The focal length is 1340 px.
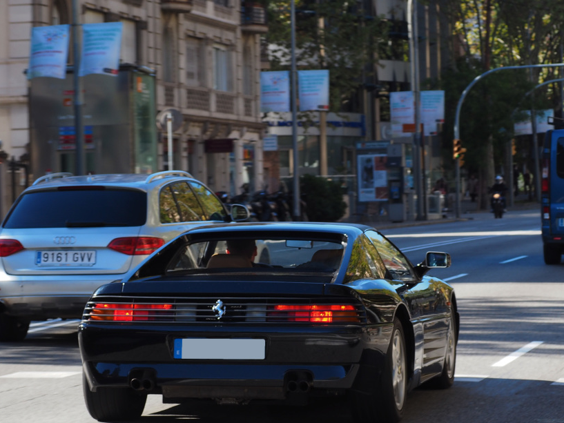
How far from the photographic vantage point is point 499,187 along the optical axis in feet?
180

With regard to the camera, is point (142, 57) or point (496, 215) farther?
point (496, 215)

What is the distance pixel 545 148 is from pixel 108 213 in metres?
11.8

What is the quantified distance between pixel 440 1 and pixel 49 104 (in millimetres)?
38764

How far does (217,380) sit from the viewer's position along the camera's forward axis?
23.8ft

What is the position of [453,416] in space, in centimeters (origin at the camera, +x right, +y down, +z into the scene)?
(104, 124, 806)

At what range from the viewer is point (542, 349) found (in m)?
11.4

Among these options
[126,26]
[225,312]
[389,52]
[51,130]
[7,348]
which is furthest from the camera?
[389,52]

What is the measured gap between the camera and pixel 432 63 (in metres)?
78.4

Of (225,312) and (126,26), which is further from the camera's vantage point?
(126,26)

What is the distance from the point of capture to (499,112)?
65.8 m

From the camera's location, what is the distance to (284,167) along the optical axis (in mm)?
71368

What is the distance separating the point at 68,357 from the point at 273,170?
53359 mm

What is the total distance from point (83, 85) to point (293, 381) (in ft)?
80.8

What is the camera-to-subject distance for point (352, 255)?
773cm

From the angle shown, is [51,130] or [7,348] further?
[51,130]

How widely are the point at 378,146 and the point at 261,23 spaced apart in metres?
6.88

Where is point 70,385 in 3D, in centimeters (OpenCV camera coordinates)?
(-153, 126, 978)

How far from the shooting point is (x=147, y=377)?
24.2 feet

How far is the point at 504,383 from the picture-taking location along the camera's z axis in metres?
9.45

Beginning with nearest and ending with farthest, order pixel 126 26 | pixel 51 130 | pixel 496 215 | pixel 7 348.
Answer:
pixel 7 348 < pixel 51 130 < pixel 126 26 < pixel 496 215

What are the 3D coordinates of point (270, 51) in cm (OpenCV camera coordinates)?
(-55, -756, 6320)

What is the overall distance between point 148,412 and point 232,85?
139 feet
